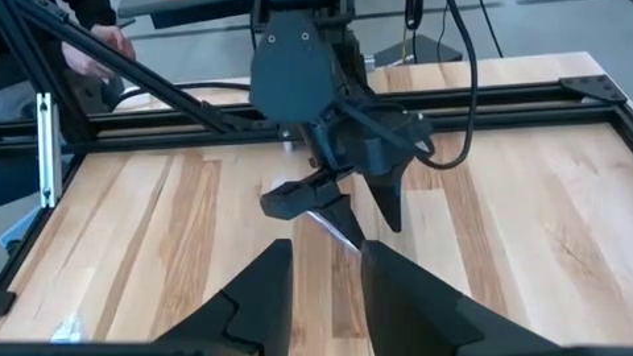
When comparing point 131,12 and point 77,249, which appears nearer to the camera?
point 77,249

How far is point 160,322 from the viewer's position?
41.1 centimetres

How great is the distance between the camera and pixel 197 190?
544 millimetres

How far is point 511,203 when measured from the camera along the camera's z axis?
0.489 metres

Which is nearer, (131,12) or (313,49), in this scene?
(313,49)

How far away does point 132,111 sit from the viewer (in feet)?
2.158

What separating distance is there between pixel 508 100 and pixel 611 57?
2140 millimetres

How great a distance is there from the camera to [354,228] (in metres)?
0.405

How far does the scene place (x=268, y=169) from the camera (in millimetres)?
561

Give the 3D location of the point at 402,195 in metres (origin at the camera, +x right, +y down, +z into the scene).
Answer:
(0.100, 0.021, 0.510)

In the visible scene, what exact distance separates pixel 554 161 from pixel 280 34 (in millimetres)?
399

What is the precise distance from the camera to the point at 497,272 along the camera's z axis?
42.8 centimetres

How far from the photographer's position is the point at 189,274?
44.9 centimetres

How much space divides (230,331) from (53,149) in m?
0.596

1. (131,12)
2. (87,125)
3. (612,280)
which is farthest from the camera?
(131,12)

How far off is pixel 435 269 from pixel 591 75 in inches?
16.56

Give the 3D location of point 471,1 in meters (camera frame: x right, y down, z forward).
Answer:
(1.009, -1.154, 2.888)

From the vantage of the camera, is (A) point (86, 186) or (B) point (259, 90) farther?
(A) point (86, 186)

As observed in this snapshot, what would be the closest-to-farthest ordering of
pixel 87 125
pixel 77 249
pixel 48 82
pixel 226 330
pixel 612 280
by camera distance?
pixel 226 330
pixel 612 280
pixel 77 249
pixel 48 82
pixel 87 125

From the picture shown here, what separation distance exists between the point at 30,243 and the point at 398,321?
0.559 m

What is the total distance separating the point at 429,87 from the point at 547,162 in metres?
0.204

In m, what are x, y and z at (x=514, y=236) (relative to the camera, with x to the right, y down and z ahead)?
(0.204, 0.061, 0.456)

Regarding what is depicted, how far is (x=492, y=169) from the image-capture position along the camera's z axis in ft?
1.743
